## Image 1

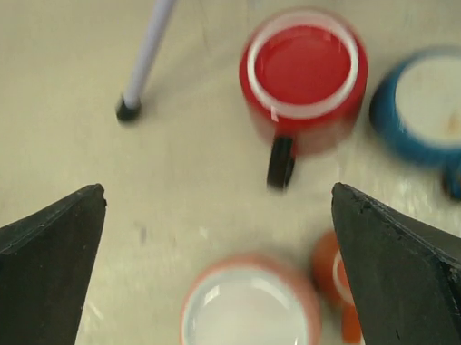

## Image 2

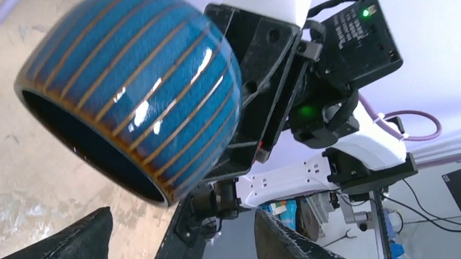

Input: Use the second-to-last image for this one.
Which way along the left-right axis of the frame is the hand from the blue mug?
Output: left
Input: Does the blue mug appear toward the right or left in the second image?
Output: left
